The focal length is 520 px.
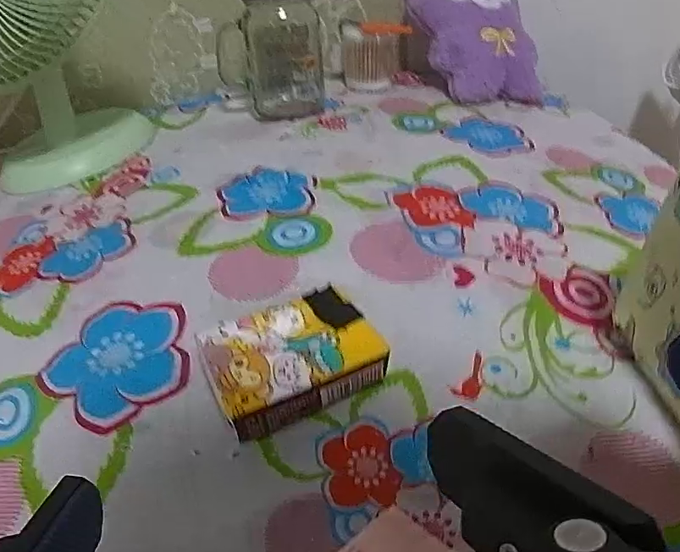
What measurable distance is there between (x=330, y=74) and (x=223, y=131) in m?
0.19

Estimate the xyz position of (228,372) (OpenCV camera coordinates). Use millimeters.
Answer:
(-46, 40, 209)

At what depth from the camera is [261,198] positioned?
1.240 feet

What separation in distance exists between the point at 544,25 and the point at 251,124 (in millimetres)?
473

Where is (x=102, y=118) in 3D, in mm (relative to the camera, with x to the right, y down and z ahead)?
(-256, -179, 513)

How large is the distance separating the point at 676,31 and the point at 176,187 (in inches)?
34.33

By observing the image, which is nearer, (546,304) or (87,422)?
(87,422)

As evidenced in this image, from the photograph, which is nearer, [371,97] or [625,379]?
[625,379]

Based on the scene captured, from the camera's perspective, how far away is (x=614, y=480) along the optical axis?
184 mm

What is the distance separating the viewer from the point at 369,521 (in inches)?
7.03

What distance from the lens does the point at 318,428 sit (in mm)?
213

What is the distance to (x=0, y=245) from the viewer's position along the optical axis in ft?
1.17

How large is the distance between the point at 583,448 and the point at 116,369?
0.739ft

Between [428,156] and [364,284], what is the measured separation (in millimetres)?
185

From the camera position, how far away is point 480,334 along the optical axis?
25.6 centimetres

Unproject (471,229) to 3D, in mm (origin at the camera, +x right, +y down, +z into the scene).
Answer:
(85, -32, 333)

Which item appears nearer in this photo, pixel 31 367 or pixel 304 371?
pixel 304 371

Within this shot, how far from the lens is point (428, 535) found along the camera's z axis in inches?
6.63

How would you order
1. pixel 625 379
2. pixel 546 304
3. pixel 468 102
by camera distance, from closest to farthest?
pixel 625 379, pixel 546 304, pixel 468 102

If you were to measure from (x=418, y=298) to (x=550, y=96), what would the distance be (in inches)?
17.31

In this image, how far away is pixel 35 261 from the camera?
1.091 ft

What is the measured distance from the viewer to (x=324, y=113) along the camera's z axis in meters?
0.53

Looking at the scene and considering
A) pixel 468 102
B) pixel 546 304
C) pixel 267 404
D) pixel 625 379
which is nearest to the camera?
pixel 267 404
